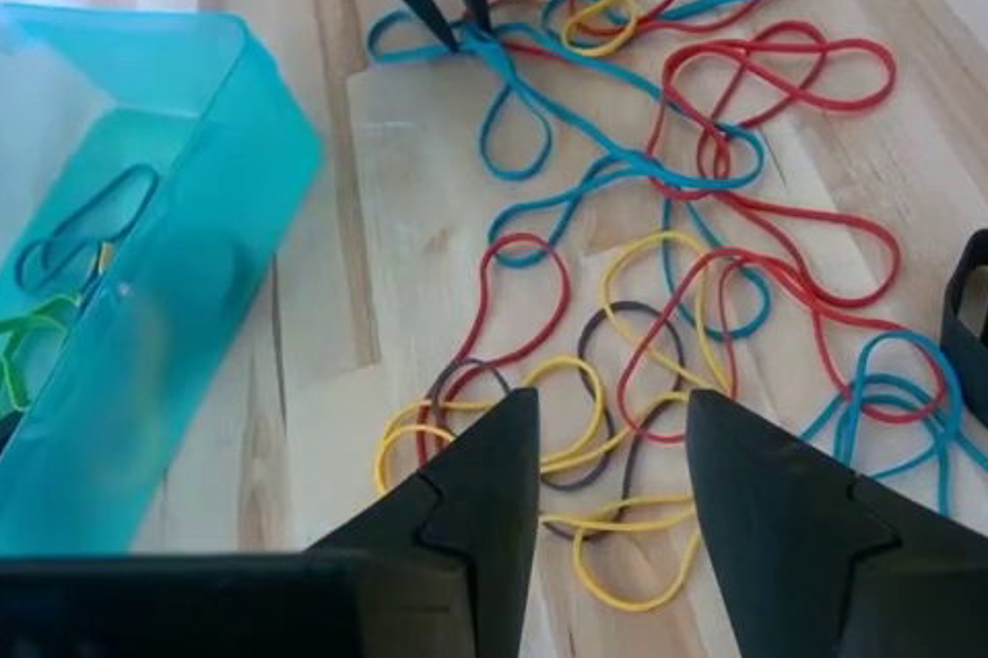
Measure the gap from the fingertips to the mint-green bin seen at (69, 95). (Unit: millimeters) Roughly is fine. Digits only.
396
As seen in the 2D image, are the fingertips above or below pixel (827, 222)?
below
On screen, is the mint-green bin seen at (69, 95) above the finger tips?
yes
